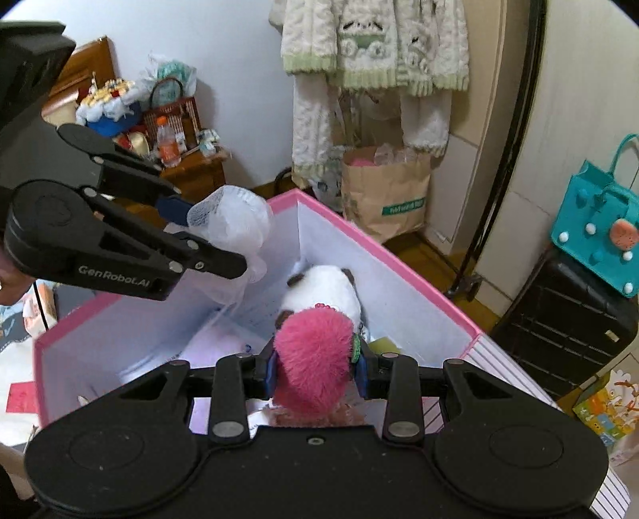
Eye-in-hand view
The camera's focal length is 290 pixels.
Input: Is the camera closer to the white plush at 323,288 than to the pink pompom at 315,359? (yes/no)
Output: No
Input: Find the real distance, not the image one, between the pink pompom at 315,359 and the white plush at 323,288. Measure in cm. A rough figure will do. Reply in plain English.
Output: Measured in 3D, the distance from the pink pompom at 315,359 to the white plush at 323,288 is 13cm.
Input: Which of these two is further from the camera: the spot at pixel 114,223, the spot at pixel 482,58? Reply in plain English.
Output: Between the spot at pixel 482,58 and the spot at pixel 114,223, the one that lies farther from the camera is the spot at pixel 482,58.
Input: The spot at pixel 399,303 vs the spot at pixel 368,224, which is nearer the lens? Reply in plain English.
Output: Checking the spot at pixel 399,303 against the spot at pixel 368,224, the one with less depth is the spot at pixel 399,303.
